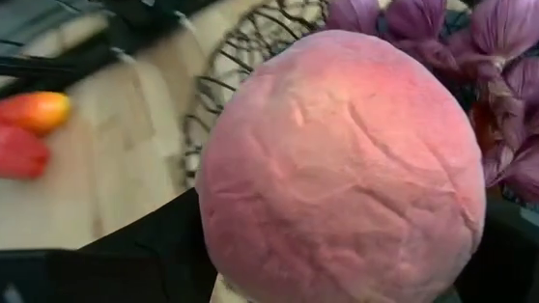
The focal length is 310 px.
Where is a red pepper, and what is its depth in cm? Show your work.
Pixel: (17, 153)
Opposite edges: (14, 177), (18, 127)
Apparent size = sqrt((18 - 14)**2 + (177 - 127)**2) = 50 px
Physical size ~ 6.2 cm
Depth = focal length * physical size / apparent size = 310 * 6.2 / 50 = 38.4 cm
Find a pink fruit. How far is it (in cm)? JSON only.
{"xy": [342, 183], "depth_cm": 6.3}
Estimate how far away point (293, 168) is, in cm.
6.4
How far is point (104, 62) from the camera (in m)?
0.481
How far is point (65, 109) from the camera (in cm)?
43.9
